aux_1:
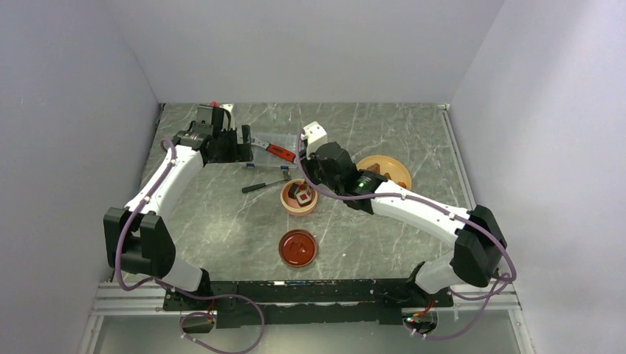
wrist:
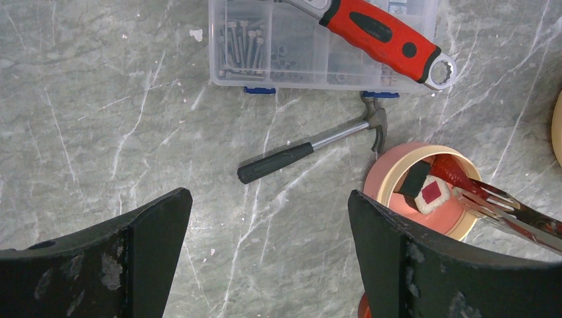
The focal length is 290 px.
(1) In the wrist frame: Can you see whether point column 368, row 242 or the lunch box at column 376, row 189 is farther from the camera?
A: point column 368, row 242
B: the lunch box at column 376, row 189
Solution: B: the lunch box at column 376, row 189
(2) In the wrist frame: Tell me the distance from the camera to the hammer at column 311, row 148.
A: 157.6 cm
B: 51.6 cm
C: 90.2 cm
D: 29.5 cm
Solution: D: 29.5 cm
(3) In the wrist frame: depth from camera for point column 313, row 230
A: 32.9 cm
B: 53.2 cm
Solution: A: 32.9 cm
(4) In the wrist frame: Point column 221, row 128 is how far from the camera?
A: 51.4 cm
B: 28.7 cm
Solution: B: 28.7 cm
